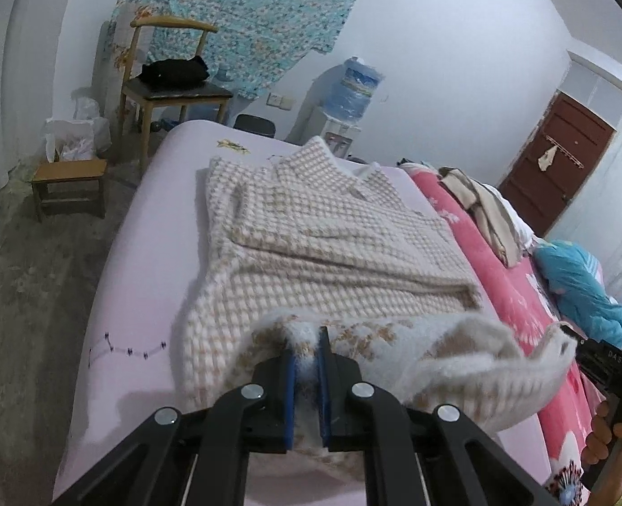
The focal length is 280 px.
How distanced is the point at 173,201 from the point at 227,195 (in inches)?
2.80

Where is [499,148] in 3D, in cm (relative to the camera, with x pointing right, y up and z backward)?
(182.5, 103.4, -208.3)

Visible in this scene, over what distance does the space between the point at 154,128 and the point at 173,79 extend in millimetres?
659

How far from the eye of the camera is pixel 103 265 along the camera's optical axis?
68.7 cm

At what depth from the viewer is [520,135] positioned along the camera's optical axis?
79.09 inches

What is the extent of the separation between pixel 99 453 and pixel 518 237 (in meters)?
0.91

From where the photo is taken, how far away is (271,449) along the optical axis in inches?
2.42

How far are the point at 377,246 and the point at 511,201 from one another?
2.88m

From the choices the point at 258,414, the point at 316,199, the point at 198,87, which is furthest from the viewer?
the point at 198,87

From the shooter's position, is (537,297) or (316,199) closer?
(316,199)

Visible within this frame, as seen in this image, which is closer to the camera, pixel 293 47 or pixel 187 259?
pixel 187 259

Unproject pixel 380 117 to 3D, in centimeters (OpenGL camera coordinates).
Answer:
(47.9, 93.6, -170.2)

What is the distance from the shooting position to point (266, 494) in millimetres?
132

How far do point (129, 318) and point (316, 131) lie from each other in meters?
1.65

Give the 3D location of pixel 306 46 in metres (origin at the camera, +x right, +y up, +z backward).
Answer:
(-0.016, 1.266, -1.341)

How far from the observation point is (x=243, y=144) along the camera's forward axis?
0.50 meters

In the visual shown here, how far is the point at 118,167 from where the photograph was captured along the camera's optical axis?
1.01 metres

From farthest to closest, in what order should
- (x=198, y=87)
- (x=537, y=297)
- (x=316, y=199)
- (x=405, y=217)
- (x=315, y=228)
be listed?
1. (x=198, y=87)
2. (x=537, y=297)
3. (x=405, y=217)
4. (x=316, y=199)
5. (x=315, y=228)

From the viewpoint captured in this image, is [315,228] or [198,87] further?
[198,87]

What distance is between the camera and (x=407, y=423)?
0.205 feet

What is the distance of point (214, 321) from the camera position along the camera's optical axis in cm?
21.5

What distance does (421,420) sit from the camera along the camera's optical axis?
6.8 cm

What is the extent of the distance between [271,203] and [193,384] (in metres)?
0.23
